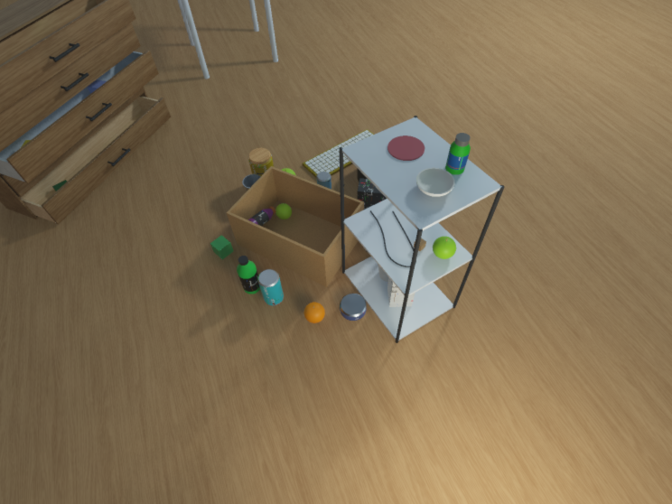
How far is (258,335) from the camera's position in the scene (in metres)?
1.308

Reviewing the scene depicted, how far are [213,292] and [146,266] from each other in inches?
11.03

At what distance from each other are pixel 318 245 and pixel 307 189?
0.204m

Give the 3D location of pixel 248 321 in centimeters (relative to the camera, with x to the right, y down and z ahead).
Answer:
(-28.0, 22.1, 133.9)

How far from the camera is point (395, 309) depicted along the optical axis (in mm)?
1343

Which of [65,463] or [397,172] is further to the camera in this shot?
[65,463]

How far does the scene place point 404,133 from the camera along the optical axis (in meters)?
1.046

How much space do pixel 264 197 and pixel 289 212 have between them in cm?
10.9

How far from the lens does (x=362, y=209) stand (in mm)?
1422

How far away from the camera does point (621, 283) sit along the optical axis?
54.69 inches

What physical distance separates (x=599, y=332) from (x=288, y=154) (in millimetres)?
1319

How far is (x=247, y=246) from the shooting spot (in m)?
1.498

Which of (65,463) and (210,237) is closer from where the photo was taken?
(65,463)

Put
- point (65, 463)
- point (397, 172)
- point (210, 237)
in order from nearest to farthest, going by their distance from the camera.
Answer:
point (397, 172)
point (65, 463)
point (210, 237)

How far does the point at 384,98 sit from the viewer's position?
2.046 metres

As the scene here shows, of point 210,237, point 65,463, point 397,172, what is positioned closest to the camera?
point 397,172

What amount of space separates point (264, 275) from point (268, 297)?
3.04 inches

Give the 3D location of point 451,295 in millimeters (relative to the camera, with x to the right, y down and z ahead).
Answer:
(375, 143, 1377)

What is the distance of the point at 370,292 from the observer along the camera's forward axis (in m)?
1.383

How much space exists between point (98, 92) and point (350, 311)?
1.241m

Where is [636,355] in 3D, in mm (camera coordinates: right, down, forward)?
(879, 303, 1240)

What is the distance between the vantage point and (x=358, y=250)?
1497mm
